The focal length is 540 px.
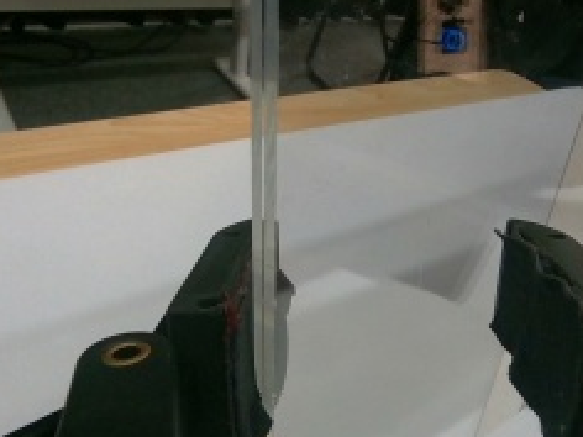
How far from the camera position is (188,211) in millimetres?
313

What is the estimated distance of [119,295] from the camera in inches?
10.06

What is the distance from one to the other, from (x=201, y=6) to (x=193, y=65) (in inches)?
12.24

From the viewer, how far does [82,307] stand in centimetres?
24.7

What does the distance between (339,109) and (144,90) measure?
187.3 centimetres

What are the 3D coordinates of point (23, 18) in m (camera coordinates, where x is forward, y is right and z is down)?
(1.987, -0.928, -0.696)

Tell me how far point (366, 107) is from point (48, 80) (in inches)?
75.85

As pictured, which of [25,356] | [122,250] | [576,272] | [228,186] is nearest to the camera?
[576,272]

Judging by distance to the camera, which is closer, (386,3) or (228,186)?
(386,3)

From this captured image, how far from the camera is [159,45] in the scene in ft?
7.035

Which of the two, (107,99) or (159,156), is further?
(107,99)

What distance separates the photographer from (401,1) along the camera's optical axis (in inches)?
3.11

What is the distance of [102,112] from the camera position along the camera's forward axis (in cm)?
168.5

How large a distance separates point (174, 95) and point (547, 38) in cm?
185.2

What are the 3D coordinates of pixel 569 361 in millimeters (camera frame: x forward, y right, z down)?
(71, 39, 20)

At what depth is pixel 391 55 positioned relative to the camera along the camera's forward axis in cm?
8.1

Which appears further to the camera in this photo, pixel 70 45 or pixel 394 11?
pixel 70 45

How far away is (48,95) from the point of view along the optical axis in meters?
1.720

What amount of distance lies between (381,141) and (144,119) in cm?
36.5

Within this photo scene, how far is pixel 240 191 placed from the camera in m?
0.335

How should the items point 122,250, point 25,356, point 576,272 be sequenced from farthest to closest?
point 122,250 → point 25,356 → point 576,272

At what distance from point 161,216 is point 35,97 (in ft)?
5.235

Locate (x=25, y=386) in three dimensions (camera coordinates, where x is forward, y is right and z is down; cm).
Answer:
(21.2, -10.2, 6.5)
